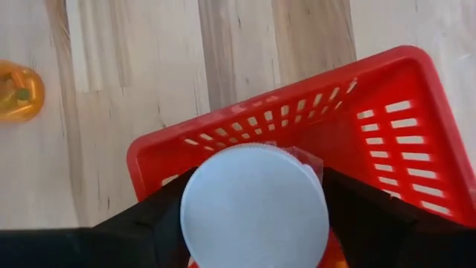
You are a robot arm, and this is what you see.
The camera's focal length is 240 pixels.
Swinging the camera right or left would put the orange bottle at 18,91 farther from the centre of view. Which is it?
right
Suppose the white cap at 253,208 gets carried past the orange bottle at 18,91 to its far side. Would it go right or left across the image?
left
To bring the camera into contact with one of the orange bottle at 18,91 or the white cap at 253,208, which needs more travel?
the orange bottle
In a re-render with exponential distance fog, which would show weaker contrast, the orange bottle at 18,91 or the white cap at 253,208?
the orange bottle
